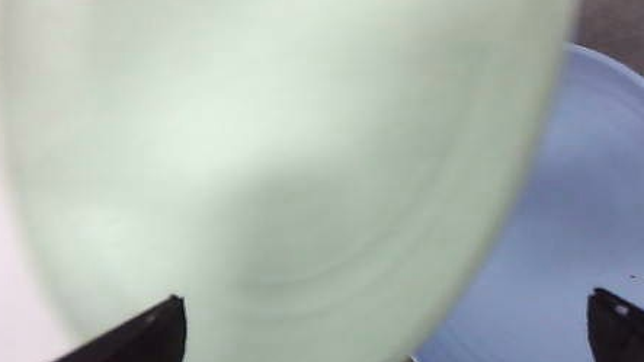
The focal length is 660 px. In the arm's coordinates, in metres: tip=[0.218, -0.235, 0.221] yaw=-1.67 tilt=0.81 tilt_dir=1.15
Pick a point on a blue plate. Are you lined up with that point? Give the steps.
Blue plate: at (624, 210)
Spot straight below the gripper: (468, 287)
Offset right in the image ≈ -0.045 m, ignoring height (the point only appears right of the landing spot because of the viewpoint)
Offset up in the image ≈ -0.010 m, ignoring height (the point only appears above the landing spot because of the viewpoint)
Image right, in the arm's axes = (cos(yaw), sin(yaw)) = (cos(-1.67), sin(-1.67)) = (-0.099, -0.995)
Image up, in the arm's axes = (-sin(yaw), cos(yaw)) = (0.995, -0.099)
Move = offset right × image right + offset up × image up = -0.045 × (-0.099, -0.995) + (-0.010) × (0.995, -0.099) = (-0.005, 0.046) m
Target = tip + move = (0.218, -0.235) + (-0.005, 0.046) = (0.213, -0.189) m
Length of the move = √((-0.005)² + 0.046²) = 0.046 m
Lined up (within 0.02 m)? 0.046 ≥ 0.02, so no
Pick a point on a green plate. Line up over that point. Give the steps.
Green plate: at (281, 41)
Spot straight below the gripper: (468, 287)
Offset right in the image ≈ -0.071 m
Offset up in the image ≈ 0.060 m
Image right, in the arm's axes = (cos(yaw), sin(yaw)) = (cos(-1.67), sin(-1.67)) = (-0.099, -0.995)
Image up, in the arm's axes = (-sin(yaw), cos(yaw)) = (0.995, -0.099)
Move = offset right × image right + offset up × image up = -0.071 × (-0.099, -0.995) + 0.060 × (0.995, -0.099) = (0.067, 0.065) m
Target = tip + move = (0.218, -0.235) + (0.067, 0.065) = (0.285, -0.170) m
Length of the move = √(0.067² + 0.065²) = 0.093 m
Lined up before moving (within 0.02 m)? 0.093 ≥ 0.02, so no
